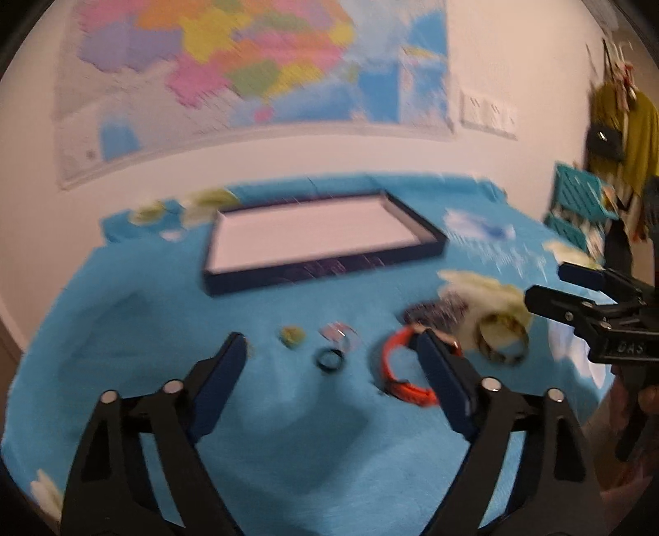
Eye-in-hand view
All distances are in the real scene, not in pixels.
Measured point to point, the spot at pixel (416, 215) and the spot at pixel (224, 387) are 14.0 in apart.
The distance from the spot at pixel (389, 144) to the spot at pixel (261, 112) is 10.6 in.
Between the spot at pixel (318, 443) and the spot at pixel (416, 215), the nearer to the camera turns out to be the spot at pixel (318, 443).
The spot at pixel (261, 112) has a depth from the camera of 15.4 in.
